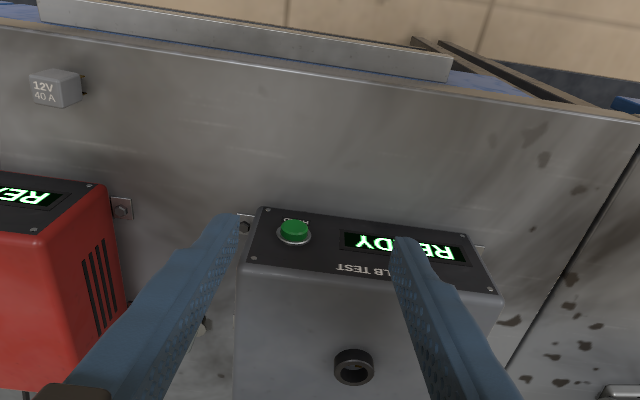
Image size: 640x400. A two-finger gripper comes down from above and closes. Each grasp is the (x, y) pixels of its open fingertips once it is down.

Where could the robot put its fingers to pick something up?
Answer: [[40, 39], [99, 122]]

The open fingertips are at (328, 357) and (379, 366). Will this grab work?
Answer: Yes

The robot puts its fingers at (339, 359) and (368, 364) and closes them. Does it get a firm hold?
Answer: No

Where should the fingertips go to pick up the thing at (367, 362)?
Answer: [[323, 364], [384, 362]]

